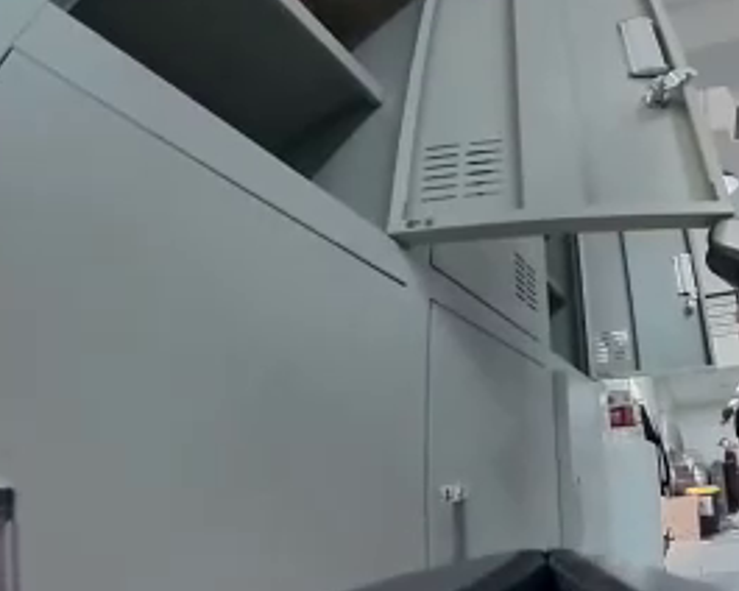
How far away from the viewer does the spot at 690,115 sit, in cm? 27.6cm
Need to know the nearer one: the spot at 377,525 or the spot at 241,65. The spot at 377,525
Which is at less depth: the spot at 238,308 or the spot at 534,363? The spot at 238,308
